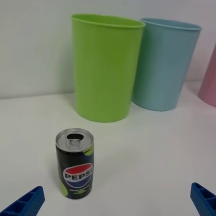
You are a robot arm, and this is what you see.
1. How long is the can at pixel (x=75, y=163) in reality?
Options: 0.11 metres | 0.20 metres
0.11 metres
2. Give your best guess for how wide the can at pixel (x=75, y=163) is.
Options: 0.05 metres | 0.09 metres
0.05 metres
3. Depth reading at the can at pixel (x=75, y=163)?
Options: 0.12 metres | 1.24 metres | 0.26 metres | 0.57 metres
0.26 metres
